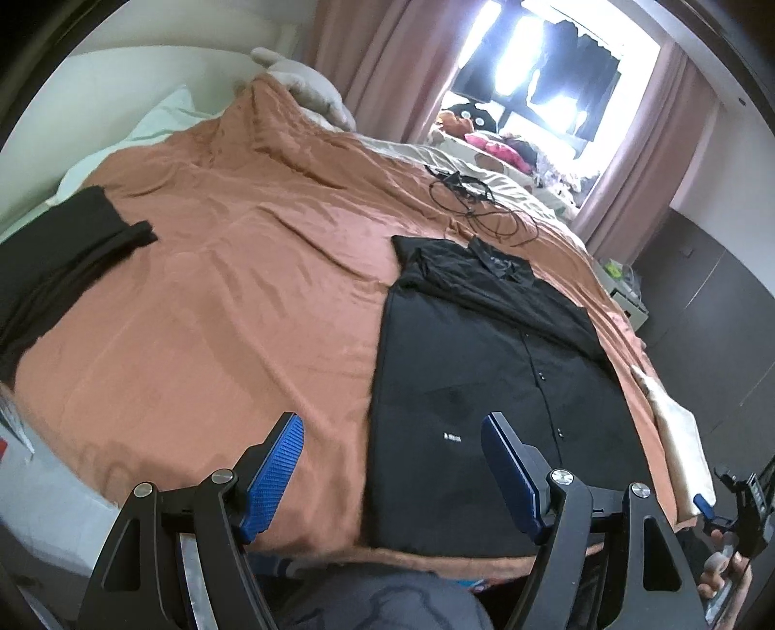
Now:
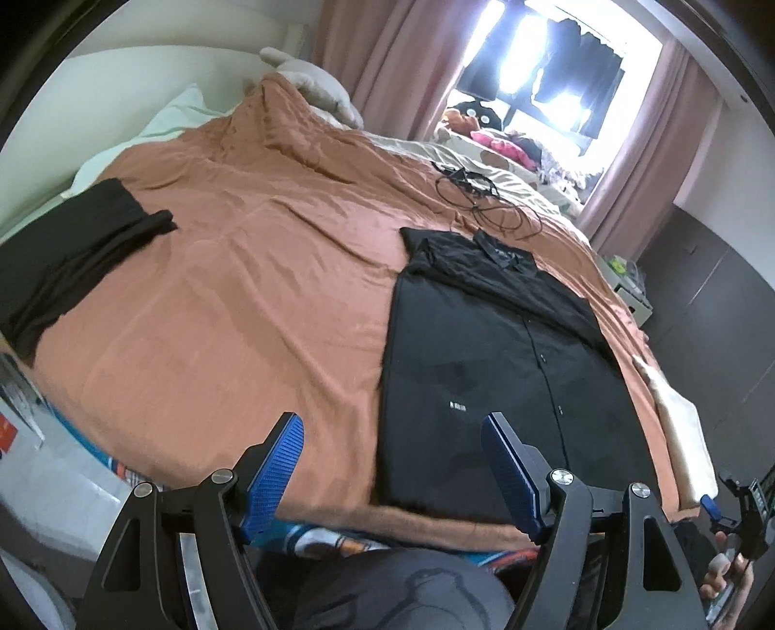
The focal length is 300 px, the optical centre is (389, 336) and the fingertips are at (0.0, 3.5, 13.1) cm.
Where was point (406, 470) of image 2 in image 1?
[396, 511]
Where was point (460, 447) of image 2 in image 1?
[454, 485]
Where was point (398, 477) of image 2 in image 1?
[387, 518]
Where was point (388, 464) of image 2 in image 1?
[377, 504]
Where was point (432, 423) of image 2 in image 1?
[425, 458]
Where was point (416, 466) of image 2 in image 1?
[407, 507]
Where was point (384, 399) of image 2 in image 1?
[373, 432]
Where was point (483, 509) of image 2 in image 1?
[478, 547]
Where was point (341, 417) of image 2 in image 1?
[327, 454]
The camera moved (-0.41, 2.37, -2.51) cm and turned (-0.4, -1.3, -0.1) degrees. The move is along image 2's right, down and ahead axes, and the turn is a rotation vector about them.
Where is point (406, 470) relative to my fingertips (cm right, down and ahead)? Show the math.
In image 1: (396, 511)
Lens distortion: too large to triangulate
Depth by eye ≈ 22.7 cm
Right of the camera ≈ 1.4 cm
Down from the camera ≈ 10.9 cm
From the fingertips = (right, down, depth) - fingertips = (1.4, 10.9, 22.7) - (0.0, 3.5, 13.1) = (1.4, 7.4, 9.6) cm
Would the fingertips close on that exact spot? no
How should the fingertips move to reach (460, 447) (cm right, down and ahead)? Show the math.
In image 1: (454, 485)
Lens distortion: too large to triangulate
Depth by eye ≈ 26.5 cm
Right of the camera ≈ 6.8 cm
Down from the camera ≈ 10.5 cm
From the fingertips = (right, down, depth) - fingertips = (6.8, 10.5, 26.5) - (0.0, 3.5, 13.1) = (6.8, 7.0, 13.4) cm
Would the fingertips close on that exact spot? no
